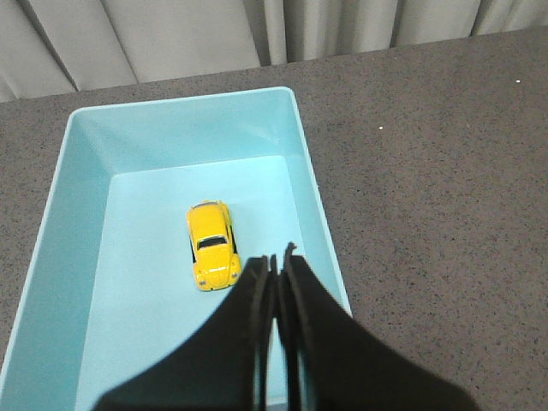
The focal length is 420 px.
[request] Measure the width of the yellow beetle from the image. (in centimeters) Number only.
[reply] 4.3
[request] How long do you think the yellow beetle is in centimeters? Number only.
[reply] 9.2
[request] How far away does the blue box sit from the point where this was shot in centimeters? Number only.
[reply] 41.8
